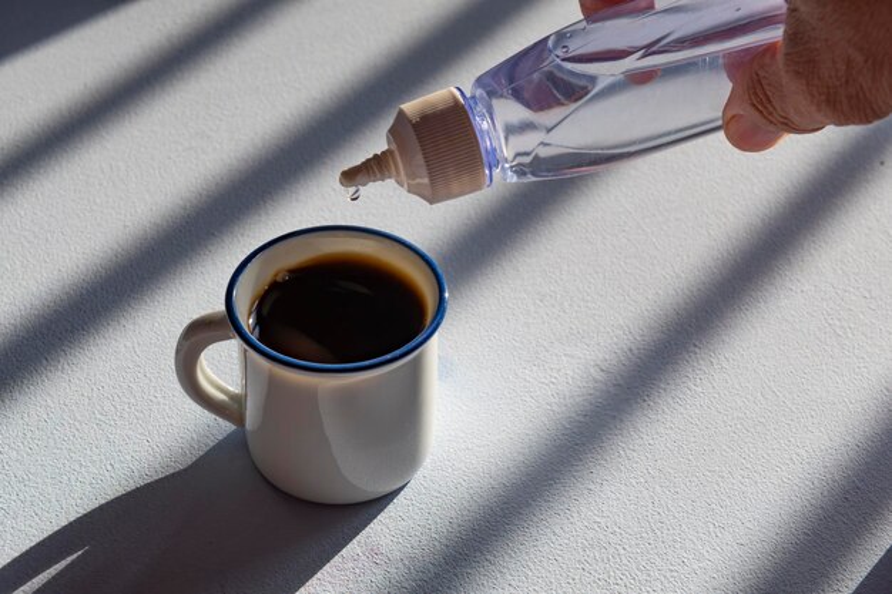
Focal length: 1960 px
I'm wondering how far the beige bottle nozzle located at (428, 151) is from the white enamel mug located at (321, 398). 2.7 inches
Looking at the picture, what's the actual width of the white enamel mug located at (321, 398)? 2.5 inches
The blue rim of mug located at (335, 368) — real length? 2.2 inches
